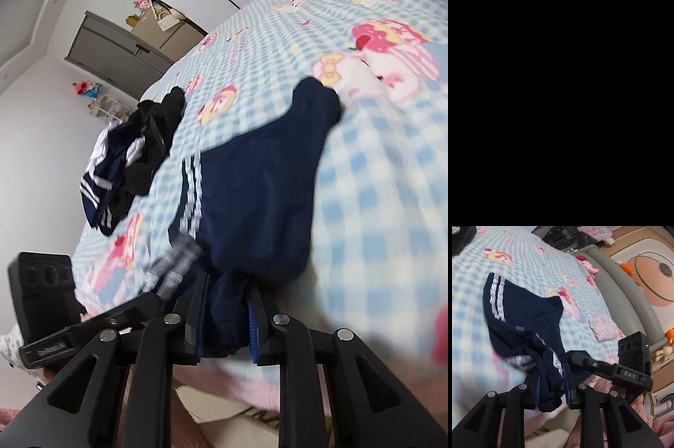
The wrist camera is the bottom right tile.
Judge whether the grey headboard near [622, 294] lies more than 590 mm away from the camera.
yes

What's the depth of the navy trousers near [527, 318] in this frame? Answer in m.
0.193 m

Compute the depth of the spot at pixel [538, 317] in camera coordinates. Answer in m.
0.216 m

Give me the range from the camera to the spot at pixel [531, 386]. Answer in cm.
7.5 cm

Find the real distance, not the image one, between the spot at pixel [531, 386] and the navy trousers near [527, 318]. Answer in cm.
14.7 cm

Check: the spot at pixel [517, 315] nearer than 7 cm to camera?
no

